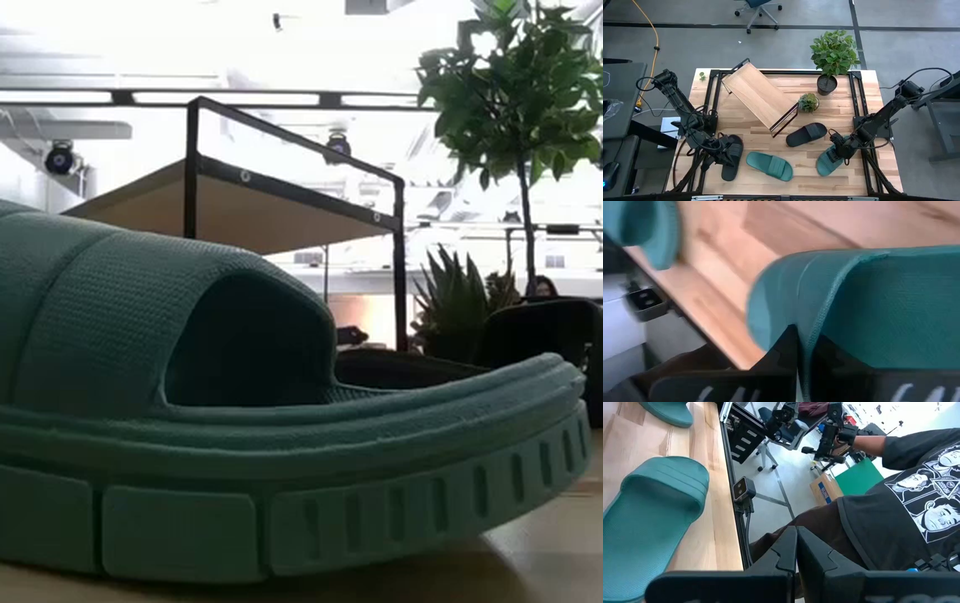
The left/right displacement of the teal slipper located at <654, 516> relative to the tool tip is 7.3 inches left.
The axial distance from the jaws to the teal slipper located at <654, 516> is 5.0 inches.
